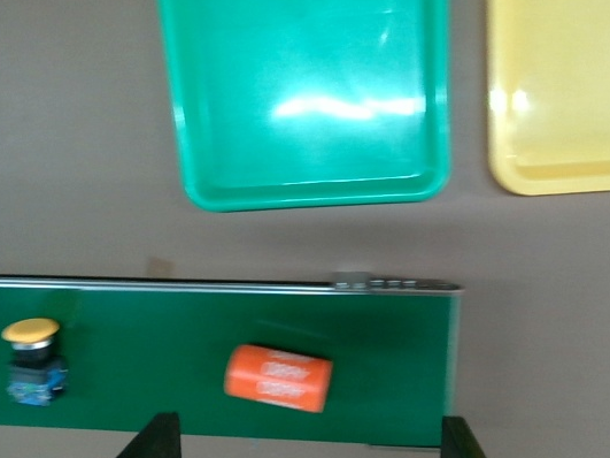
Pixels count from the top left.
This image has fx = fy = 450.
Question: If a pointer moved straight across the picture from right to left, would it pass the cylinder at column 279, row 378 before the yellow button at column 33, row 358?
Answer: Yes

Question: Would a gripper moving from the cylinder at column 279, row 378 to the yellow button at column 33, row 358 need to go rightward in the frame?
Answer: No

